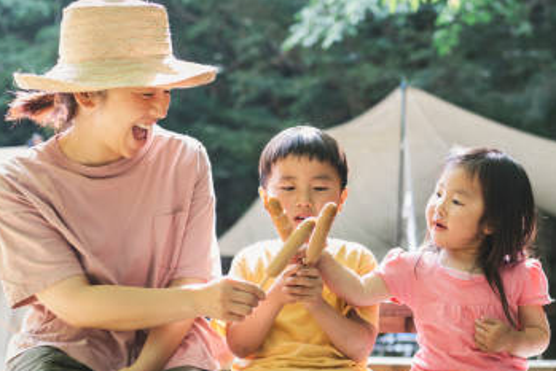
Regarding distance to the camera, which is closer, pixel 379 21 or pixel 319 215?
pixel 319 215

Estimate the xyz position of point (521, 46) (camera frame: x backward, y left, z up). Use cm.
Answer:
(-932, -264, 150)

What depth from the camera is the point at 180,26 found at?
1022cm

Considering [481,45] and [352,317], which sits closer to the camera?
[352,317]

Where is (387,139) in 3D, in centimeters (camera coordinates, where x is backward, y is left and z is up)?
(-576, -73, 31)

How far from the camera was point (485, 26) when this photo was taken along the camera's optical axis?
8851 mm

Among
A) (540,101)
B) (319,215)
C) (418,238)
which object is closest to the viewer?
(319,215)

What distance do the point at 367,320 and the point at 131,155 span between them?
0.61 metres

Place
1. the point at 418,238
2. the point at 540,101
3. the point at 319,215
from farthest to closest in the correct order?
the point at 540,101, the point at 418,238, the point at 319,215

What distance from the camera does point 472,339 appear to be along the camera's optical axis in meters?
1.78

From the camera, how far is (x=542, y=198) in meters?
5.96

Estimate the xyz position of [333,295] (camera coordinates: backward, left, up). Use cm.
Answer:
(-191, -12, -24)

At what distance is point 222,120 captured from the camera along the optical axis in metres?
10.1

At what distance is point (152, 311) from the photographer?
166cm

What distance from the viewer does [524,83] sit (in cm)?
915

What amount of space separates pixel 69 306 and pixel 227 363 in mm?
472

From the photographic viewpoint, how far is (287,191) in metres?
1.95

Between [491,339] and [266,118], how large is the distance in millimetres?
7929

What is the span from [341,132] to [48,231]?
4155mm

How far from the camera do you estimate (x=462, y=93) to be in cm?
866

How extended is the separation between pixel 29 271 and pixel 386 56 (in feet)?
25.7

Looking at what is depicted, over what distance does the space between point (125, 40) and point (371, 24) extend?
795cm

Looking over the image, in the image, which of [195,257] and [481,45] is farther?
[481,45]
